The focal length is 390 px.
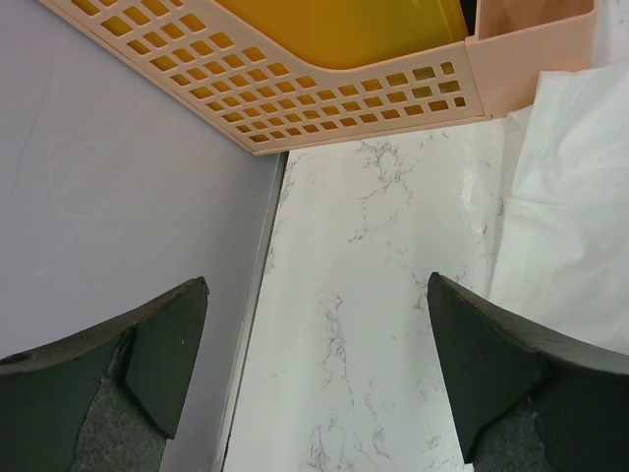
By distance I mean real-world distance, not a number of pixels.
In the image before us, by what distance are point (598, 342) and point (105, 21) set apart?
0.394 m

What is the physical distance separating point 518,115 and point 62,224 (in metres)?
0.357

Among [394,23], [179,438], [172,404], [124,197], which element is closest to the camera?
[172,404]

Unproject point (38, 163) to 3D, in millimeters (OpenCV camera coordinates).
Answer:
(-198, -52, 268)

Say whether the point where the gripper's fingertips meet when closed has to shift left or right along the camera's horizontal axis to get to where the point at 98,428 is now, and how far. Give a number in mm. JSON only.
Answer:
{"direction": "left", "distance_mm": 43}

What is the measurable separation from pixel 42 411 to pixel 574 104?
1.013 ft

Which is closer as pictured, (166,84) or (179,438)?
(166,84)

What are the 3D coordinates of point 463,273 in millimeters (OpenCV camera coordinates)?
(108, 27, 290)

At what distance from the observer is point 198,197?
384 millimetres

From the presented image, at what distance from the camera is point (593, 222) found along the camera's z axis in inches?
10.08

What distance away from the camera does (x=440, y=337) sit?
0.134 metres

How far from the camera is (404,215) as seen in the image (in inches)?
12.94

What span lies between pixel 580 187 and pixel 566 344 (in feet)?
0.766

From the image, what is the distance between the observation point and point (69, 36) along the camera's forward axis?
0.283m

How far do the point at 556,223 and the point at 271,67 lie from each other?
0.782ft

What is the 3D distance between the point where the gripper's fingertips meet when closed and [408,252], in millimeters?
184

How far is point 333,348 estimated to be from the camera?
12.84 inches

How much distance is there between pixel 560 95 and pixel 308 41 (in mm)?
173

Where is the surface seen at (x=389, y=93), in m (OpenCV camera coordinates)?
(0.056, -0.115, 0.306)

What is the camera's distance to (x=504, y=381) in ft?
0.286

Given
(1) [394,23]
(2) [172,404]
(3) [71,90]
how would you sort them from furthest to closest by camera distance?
1. (3) [71,90]
2. (1) [394,23]
3. (2) [172,404]

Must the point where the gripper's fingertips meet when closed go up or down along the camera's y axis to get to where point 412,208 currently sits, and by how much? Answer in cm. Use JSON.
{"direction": "up", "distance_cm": 4.3}

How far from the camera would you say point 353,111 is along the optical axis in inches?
13.26

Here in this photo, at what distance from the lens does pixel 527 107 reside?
29.1 centimetres

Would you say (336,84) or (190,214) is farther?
(190,214)

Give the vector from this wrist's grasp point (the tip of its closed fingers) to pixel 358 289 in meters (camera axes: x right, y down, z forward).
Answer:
(0.034, 0.026, 0.182)

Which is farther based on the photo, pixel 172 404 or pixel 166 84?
pixel 166 84
